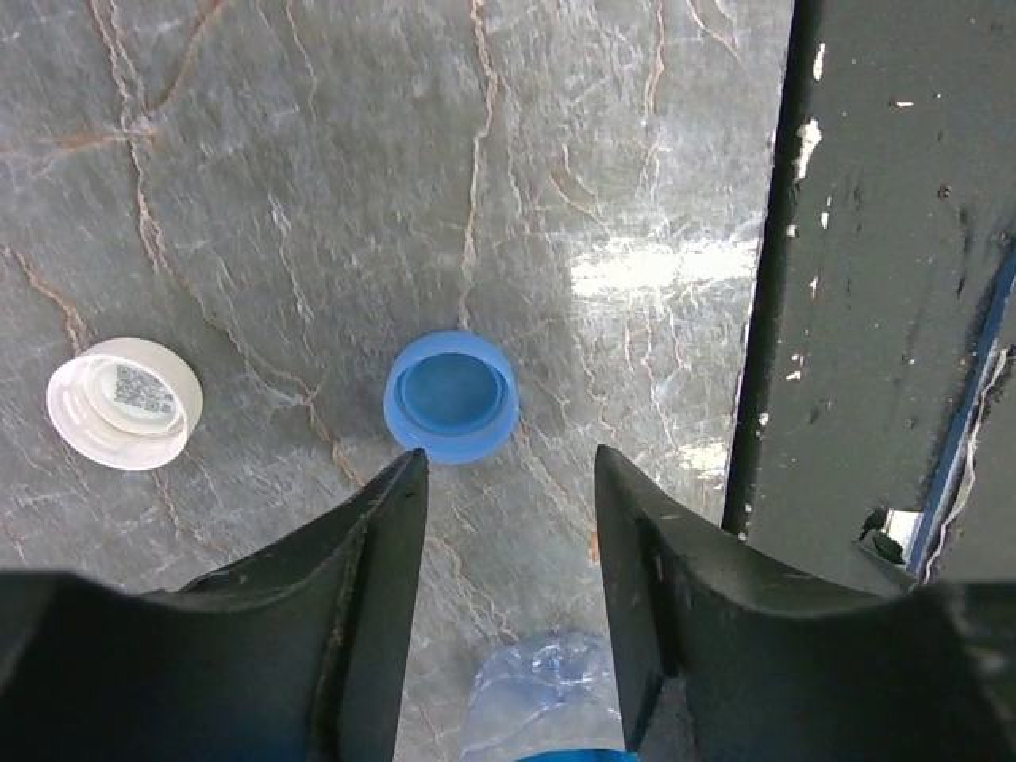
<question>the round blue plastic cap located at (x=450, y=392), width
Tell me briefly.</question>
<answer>3.3cm</answer>
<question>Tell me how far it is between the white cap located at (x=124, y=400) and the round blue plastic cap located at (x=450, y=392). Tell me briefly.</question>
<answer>About 8.1cm apart.</answer>
